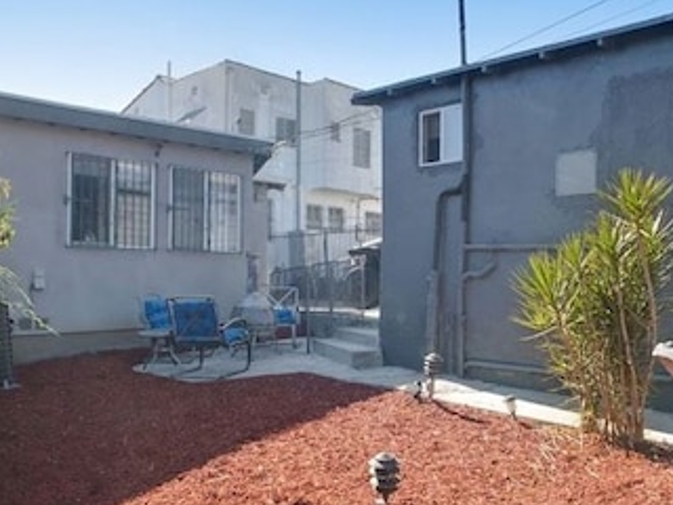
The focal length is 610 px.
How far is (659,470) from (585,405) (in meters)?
0.82

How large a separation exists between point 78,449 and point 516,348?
5074 mm

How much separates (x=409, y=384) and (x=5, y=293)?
5.44 metres

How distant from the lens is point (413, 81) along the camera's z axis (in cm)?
858

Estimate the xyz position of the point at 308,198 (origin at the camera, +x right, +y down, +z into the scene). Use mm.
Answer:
(-1018, -2028, 22935)

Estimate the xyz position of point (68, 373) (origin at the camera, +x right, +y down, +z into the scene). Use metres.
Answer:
(-3.41, 1.55, 7.94)

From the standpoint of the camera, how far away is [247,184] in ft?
36.2

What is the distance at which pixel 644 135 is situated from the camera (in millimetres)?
6586

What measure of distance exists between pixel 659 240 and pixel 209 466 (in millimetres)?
3754

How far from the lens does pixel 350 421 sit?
18.5 ft

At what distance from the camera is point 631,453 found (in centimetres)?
438

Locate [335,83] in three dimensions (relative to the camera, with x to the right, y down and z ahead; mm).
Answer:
(13, -6720, 24095)

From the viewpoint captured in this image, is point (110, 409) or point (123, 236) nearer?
point (110, 409)

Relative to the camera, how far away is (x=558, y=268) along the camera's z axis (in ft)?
15.3

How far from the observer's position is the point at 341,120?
23684mm

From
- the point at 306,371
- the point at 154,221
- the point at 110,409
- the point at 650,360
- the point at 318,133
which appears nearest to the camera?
the point at 650,360

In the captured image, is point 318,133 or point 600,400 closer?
point 600,400

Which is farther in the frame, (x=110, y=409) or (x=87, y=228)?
(x=87, y=228)

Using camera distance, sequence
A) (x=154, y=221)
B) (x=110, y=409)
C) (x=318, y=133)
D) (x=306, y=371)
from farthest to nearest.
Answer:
1. (x=318, y=133)
2. (x=154, y=221)
3. (x=306, y=371)
4. (x=110, y=409)

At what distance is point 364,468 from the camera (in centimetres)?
434

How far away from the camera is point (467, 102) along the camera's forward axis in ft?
26.8

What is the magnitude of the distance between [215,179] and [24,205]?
10.2 ft

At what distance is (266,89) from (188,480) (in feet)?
64.9
